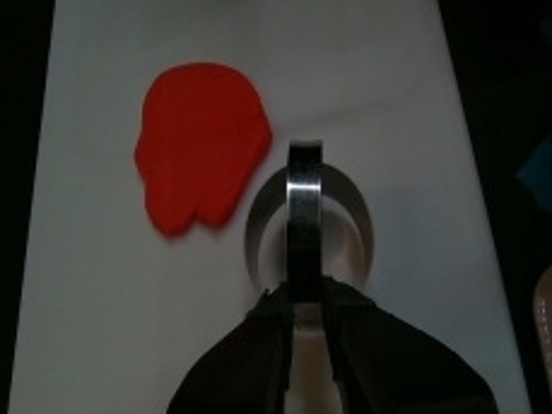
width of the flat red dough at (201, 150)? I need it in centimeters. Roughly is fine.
8 centimeters
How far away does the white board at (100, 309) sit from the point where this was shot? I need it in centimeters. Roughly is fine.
22 centimeters
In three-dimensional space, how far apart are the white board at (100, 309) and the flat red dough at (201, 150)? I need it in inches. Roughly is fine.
4 inches
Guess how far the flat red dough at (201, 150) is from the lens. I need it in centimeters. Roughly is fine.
22 centimeters
